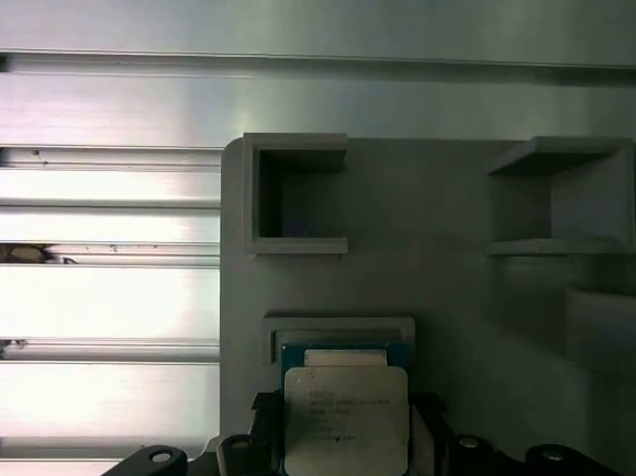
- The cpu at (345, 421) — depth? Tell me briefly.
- From the lens, the cpu at (345, 421) is about 0.143 meters away.
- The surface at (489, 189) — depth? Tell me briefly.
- From the lens, the surface at (489, 189) is about 0.176 meters away.
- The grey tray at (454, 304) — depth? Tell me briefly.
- From the lens, the grey tray at (454, 304) is about 0.175 meters away.
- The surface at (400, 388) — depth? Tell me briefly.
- From the lens, the surface at (400, 388) is about 0.144 meters away.
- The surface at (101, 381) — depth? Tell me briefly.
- From the lens, the surface at (101, 381) is about 0.177 meters away.
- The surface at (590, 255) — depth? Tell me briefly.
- From the lens, the surface at (590, 255) is about 0.177 meters away.
